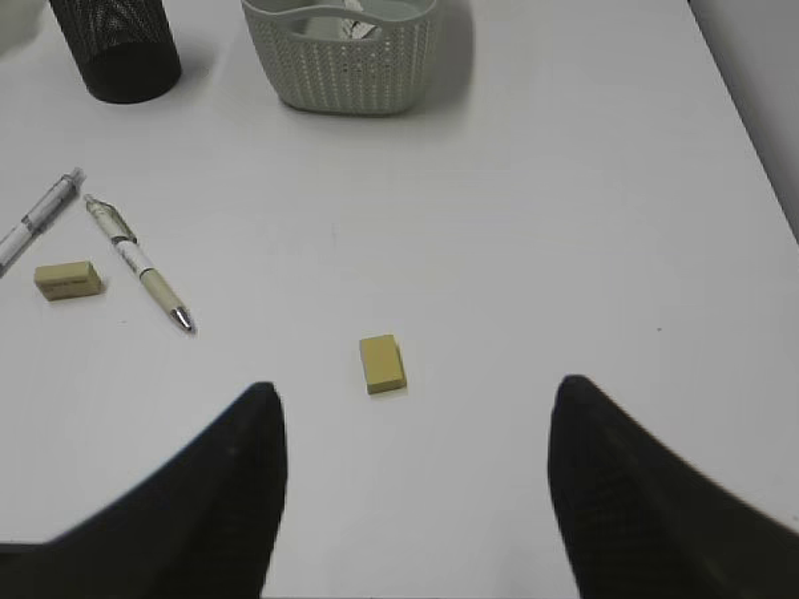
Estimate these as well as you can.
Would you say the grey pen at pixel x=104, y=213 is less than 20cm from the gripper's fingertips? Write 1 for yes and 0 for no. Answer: 0
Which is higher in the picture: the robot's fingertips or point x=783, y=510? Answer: the robot's fingertips
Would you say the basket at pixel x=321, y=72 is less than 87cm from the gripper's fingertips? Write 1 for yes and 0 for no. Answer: 1
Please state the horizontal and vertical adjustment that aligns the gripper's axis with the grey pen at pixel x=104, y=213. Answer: left: 21.0cm; down: 6.2cm
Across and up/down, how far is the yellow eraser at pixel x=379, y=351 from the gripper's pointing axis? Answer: left: 2.1cm; down: 11.5cm
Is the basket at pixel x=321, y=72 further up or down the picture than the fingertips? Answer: up
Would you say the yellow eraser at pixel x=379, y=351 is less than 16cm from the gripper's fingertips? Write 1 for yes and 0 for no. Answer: 0
